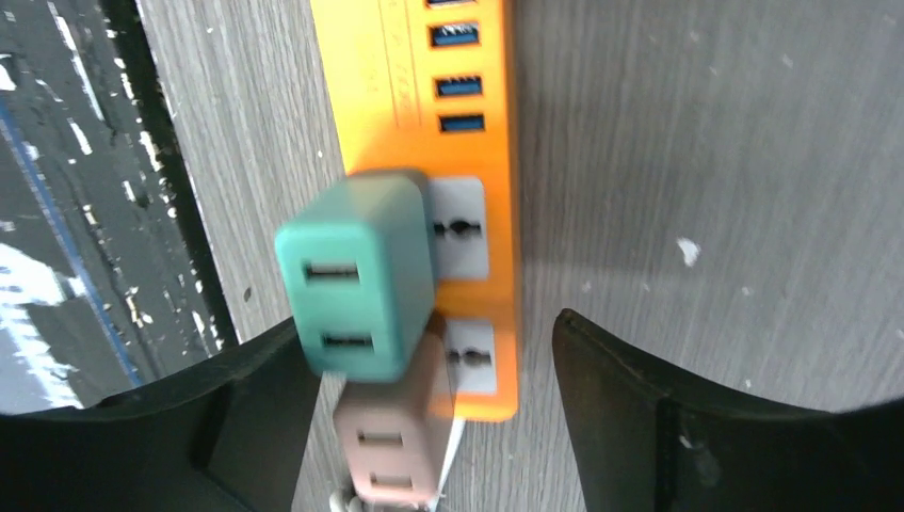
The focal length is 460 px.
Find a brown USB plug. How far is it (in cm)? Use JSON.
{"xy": [393, 416], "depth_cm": 11.9}
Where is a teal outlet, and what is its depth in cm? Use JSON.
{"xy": [356, 242], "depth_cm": 9.4}
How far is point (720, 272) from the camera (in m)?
0.16
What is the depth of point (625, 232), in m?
0.16
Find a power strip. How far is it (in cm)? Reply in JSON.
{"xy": [416, 53], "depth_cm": 11.7}
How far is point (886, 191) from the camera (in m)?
0.14
